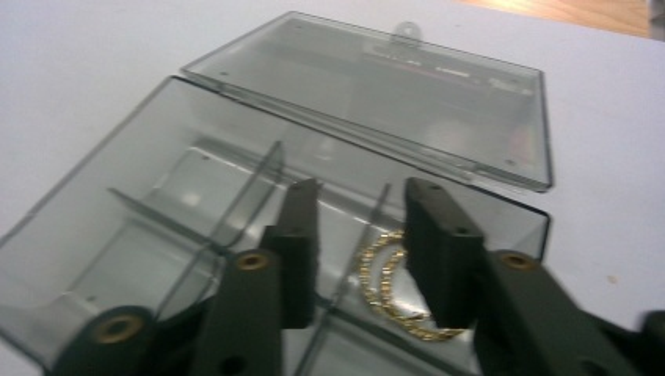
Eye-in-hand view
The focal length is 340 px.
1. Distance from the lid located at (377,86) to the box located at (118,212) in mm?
About 168 mm apart.
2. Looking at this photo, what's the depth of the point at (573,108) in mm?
209 mm from the camera.
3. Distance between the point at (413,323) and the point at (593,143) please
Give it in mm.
About 151 mm apart.
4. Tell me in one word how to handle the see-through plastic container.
Gently
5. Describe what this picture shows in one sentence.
A robot's dark gripper is positioned over an open, clear plastic box with dividers, which holds a gold-coloured beaded loop and sits on a white surface.
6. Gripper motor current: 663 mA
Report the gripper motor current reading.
The gripper motor current is 663 mA.
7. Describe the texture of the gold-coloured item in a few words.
Beaded and shiny
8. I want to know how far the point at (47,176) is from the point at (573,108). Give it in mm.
approx 317 mm
